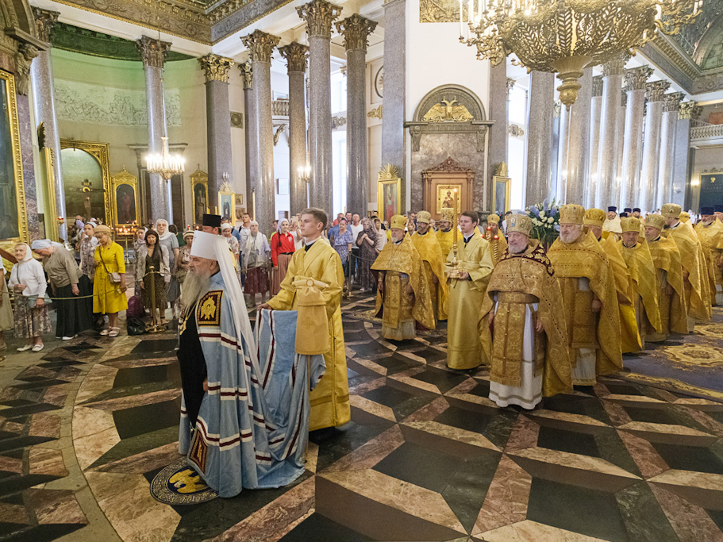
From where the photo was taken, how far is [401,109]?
13112 millimetres

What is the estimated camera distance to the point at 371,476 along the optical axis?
3259mm

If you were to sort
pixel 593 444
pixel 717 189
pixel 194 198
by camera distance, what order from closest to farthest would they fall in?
pixel 593 444
pixel 194 198
pixel 717 189

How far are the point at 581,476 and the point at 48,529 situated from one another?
356cm

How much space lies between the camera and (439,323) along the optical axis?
26.3 feet

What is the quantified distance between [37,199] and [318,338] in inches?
339

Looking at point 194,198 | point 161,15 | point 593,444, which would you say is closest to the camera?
point 593,444

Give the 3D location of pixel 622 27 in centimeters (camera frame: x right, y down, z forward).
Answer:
(275, -257, 468)

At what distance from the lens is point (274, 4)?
1406 cm

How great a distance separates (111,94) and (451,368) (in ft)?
67.6

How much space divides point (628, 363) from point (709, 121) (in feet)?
105

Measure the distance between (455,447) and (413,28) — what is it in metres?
12.4

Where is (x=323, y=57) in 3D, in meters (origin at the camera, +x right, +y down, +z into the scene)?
(-1.13, -6.32, 13.05)

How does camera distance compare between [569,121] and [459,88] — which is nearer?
[459,88]

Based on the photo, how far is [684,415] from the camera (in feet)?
14.1

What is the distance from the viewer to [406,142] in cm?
1332

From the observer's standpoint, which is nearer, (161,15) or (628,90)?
(161,15)

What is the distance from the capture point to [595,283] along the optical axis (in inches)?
197

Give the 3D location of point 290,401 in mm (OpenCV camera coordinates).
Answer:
(-540, 1000, 3363)

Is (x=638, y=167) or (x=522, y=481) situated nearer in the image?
(x=522, y=481)

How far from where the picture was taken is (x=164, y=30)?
15551mm

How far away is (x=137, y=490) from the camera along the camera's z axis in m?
3.06

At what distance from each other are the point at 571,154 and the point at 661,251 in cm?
1180
